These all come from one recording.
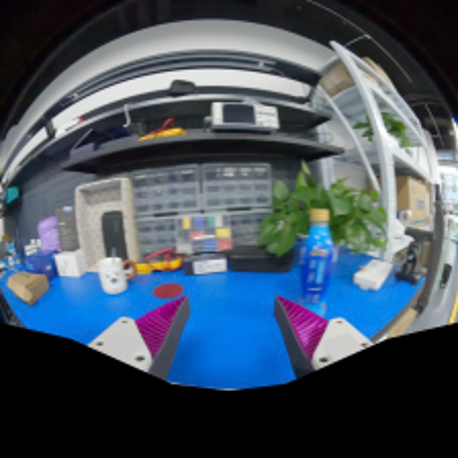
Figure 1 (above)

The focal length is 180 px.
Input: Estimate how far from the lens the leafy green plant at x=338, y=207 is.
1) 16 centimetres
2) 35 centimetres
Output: 2)
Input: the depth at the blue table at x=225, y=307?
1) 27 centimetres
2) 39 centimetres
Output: 2)
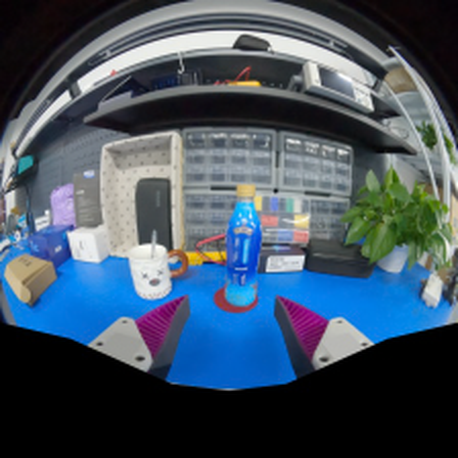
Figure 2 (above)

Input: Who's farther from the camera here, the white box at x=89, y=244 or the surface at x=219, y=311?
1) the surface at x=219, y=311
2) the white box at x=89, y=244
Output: 2)
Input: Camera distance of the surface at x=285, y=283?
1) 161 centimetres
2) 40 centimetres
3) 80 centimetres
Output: 2)
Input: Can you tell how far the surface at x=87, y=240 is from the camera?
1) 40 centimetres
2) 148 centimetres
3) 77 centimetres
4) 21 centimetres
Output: 1)
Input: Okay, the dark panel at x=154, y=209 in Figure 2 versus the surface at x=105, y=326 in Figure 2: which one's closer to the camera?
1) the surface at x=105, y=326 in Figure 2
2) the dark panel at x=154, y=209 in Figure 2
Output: 1)
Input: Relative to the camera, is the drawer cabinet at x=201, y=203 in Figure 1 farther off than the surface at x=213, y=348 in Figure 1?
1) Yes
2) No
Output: 1)
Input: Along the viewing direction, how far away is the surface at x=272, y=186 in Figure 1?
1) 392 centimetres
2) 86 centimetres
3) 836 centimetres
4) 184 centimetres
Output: 2)
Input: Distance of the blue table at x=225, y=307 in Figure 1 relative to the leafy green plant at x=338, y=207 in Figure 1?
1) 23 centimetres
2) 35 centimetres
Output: 2)
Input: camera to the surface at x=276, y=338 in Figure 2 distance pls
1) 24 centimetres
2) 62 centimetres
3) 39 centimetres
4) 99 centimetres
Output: 1)
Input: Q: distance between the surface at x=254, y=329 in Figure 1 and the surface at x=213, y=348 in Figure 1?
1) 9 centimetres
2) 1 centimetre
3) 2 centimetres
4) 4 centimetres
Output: 1)
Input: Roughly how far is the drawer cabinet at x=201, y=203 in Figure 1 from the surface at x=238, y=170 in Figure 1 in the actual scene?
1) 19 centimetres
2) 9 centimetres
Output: 1)
